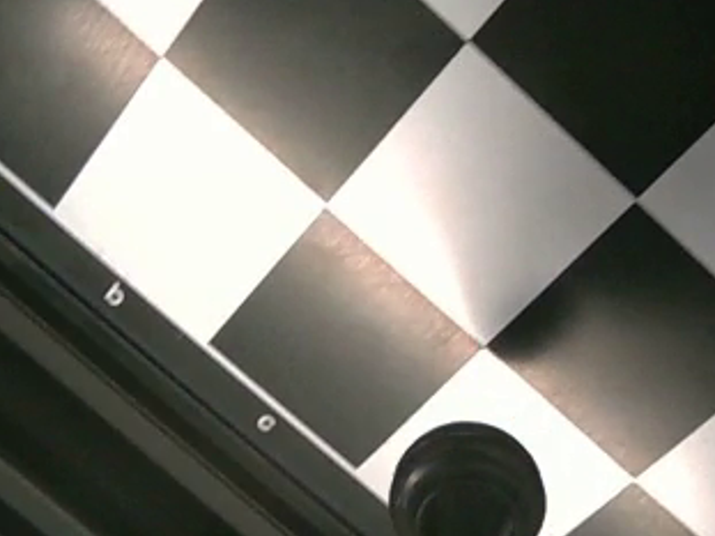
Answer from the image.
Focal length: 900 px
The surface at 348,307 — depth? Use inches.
5.5 inches
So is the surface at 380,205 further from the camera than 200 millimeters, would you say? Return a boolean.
False
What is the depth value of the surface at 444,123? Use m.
0.126 meters
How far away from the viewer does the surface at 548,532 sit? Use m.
0.143 meters
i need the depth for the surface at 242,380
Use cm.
14.9 centimeters
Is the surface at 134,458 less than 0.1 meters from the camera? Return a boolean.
False
